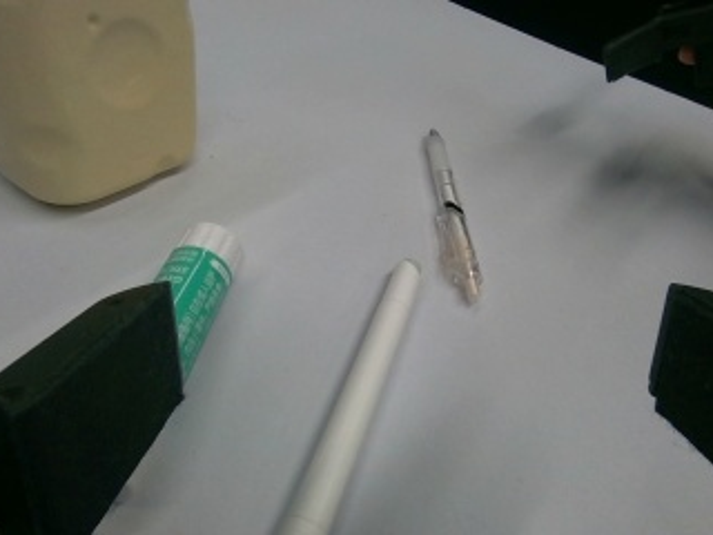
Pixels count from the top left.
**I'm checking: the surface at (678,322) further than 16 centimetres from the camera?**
No

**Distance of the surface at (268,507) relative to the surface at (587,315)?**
About 17.1 centimetres, straight-line.

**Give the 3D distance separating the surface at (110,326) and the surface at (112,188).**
Around 16.9 centimetres.

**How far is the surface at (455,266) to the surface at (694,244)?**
Roughly 17.9 centimetres in a straight line.

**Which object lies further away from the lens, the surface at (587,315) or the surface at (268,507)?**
It's the surface at (587,315).

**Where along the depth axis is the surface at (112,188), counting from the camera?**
Approximately 21.8 centimetres.

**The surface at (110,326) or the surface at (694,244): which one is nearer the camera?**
The surface at (110,326) is nearer.

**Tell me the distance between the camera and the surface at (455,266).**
Roughly 23.1 centimetres.

